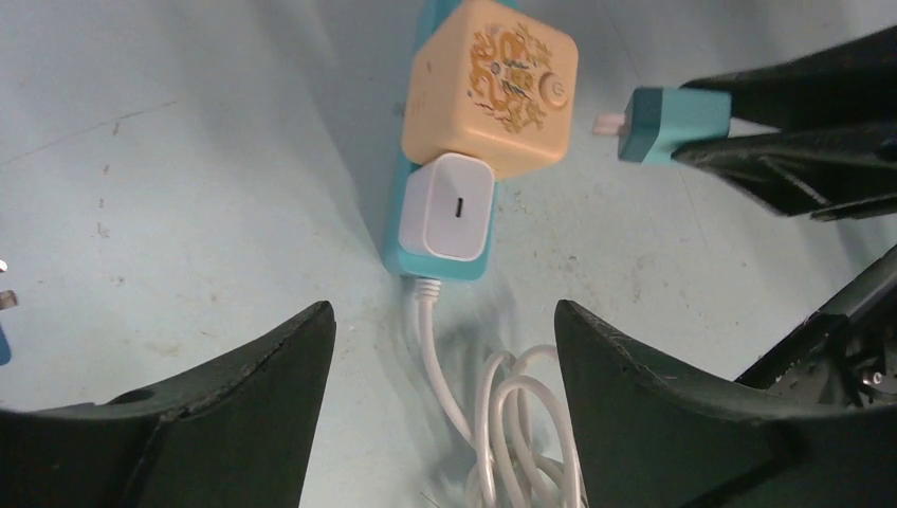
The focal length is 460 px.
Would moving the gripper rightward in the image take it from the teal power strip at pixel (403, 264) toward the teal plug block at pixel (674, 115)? Yes.
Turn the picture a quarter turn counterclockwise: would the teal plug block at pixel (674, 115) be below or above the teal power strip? Above.
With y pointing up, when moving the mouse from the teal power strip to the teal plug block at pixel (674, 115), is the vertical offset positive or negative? Positive.
